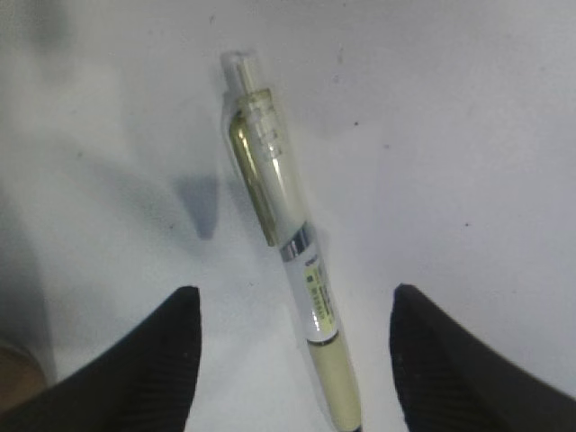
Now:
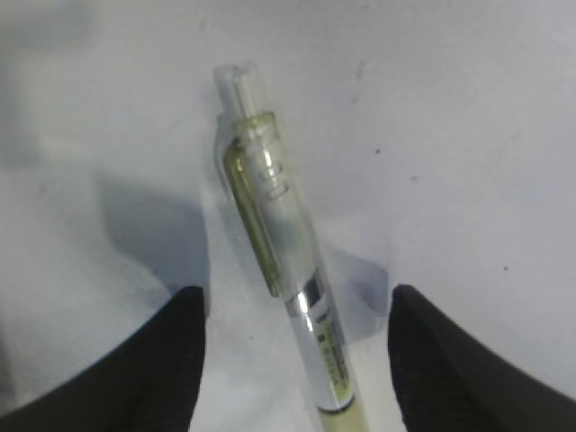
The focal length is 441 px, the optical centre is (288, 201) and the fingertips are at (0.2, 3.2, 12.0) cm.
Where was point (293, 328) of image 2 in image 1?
[286, 273]
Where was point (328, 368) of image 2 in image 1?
[316, 305]
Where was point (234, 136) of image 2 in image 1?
[237, 109]
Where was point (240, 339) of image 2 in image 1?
[242, 284]
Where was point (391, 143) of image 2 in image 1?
[367, 116]
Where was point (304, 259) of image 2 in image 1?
[295, 212]
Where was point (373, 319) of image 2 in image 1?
[355, 267]
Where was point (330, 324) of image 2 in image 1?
[317, 267]
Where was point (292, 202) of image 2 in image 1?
[285, 164]
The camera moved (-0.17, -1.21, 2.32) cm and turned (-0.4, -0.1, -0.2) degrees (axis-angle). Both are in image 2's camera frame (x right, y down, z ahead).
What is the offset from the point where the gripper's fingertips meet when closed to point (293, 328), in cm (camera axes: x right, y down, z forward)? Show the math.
Match in image 1: (286, 273)
Lens distortion: small
Without the rotation = (286, 273) rotated by (0.4, 0.1, 0.2) degrees = (287, 270)
Parallax in y = 270 - 328 = -58 px
Pixels from centre = 270 - 201 = 69 px
Depth = (focal length · move down - pixels from centre · move ahead) / parallax = (441 · (-1.21) - 69 · 2.32) / (-58) = (-533.61 - 160.08) / (-58) = -693.69 / (-58) = 12.0 cm
Right of the camera = (x - centre x) · depth / focal length = (293 - 288) · 12.0 / 441 = 0.1 cm
Down from the camera = (y - centre y) · depth / focal length = (328 - 201) · 12.0 / 441 = 3.5 cm
Offset = (right, down, depth) - fingertips = (0.1, 3.5, 12.0) - (0.2, 3.2, 12.0) = (-0.1, 0.3, 0.0) cm
If I closed now, would that point be between the fingertips? yes
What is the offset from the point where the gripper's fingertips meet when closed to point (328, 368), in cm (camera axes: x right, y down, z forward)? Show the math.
Match in image 1: (316, 305)
Lens distortion: small
Without the rotation = (316, 305) rotated by (0.4, 0.1, 0.2) degrees = (316, 302)
Parallax in y = 302 - 368 = -66 px
Pixels from centre = 302 - 201 = 101 px
Depth = (focal length · move down - pixels from centre · move ahead) / parallax = (441 · (-1.21) - 101 · 2.32) / (-66) = (-533.61 - 234.32) / (-66) = -767.93 / (-66) = 11.6 cm
Right of the camera = (x - centre x) · depth / focal length = (328 - 288) · 11.6 / 441 = 1.1 cm
Down from the camera = (y - centre y) · depth / focal length = (368 - 201) · 11.6 / 441 = 4.4 cm
Offset = (right, down, depth) - fingertips = (1.1, 4.4, 11.6) - (0.2, 3.2, 12.0) = (0.9, 1.2, -0.4) cm
If I closed now, would that point be between the fingertips? yes
